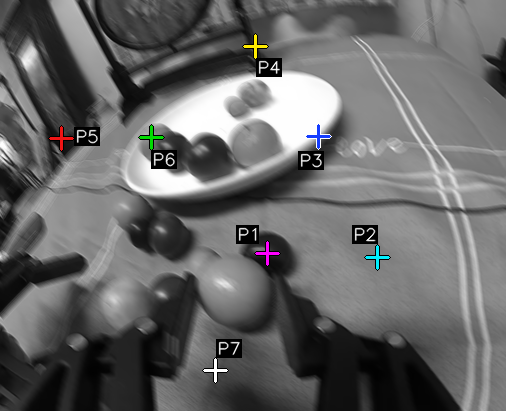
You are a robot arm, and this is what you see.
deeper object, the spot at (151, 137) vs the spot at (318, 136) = spot at (151, 137)
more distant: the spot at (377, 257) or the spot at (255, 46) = spot at (255, 46)
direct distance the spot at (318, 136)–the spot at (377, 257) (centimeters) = 9.8
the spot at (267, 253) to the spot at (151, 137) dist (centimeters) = 20.6
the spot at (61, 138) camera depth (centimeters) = 139.7
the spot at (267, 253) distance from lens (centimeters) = 13.7
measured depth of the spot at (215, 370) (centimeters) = 11.2
